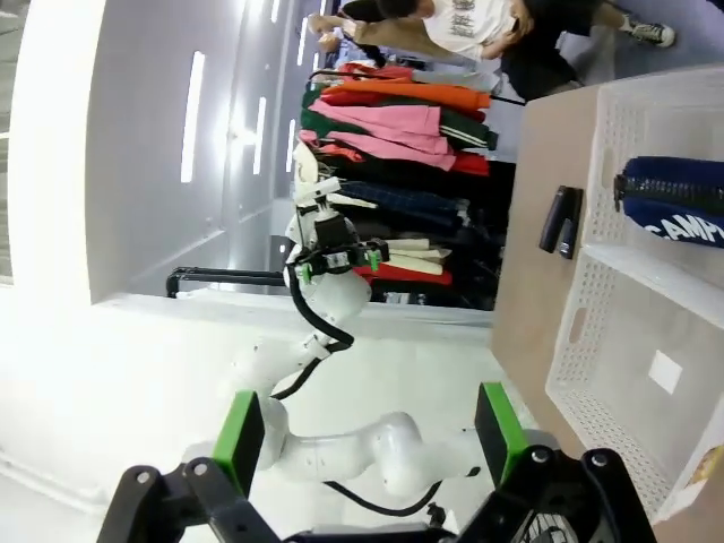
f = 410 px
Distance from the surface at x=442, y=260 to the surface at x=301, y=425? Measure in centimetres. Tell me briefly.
A string stretched from the surface at x=301, y=425 to the surface at x=442, y=260 would measure 111.1 centimetres.
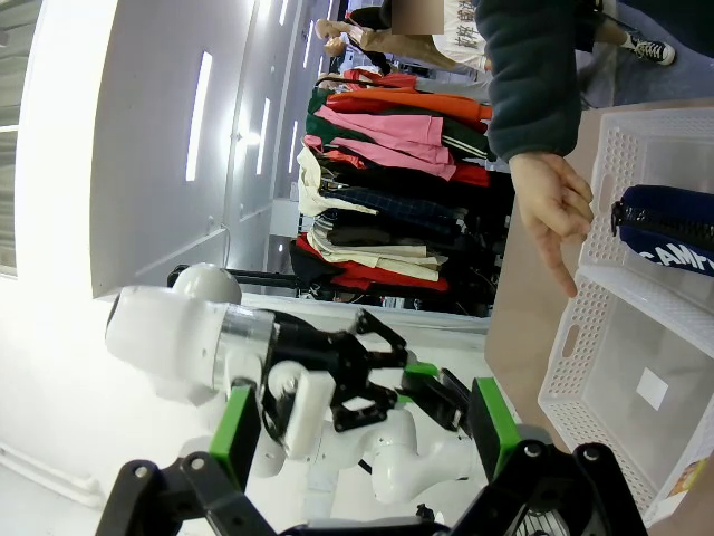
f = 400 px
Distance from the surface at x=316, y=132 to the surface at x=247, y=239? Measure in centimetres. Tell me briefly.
A string stretched from the surface at x=247, y=239 to the surface at x=316, y=132 would measure 300.0 centimetres.
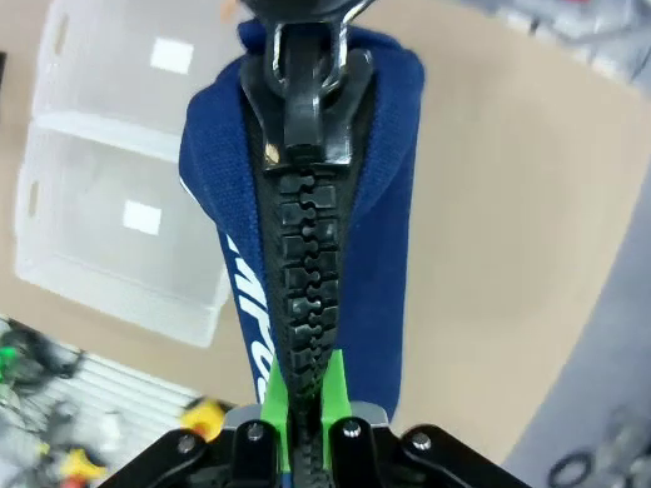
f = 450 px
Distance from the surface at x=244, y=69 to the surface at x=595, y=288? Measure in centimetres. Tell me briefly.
A string stretched from the surface at x=595, y=288 to the surface at x=244, y=69 would measure 60.9 centimetres.
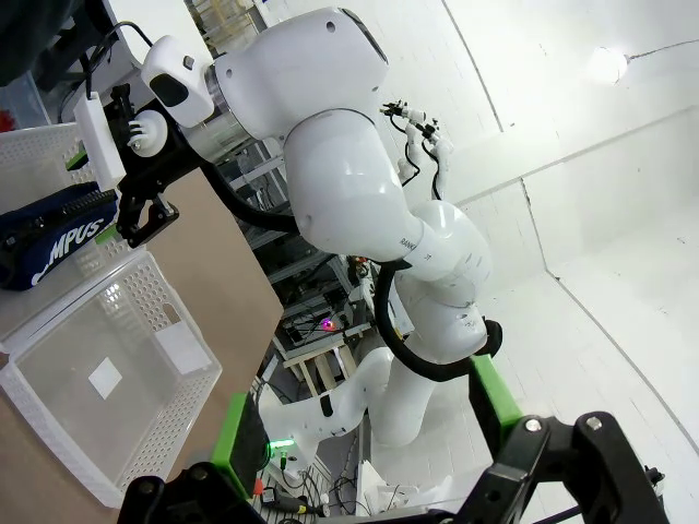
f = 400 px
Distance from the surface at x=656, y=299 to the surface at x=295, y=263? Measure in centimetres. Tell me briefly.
A string stretched from the surface at x=295, y=263 to the surface at x=656, y=299 would measure 260.9 centimetres.
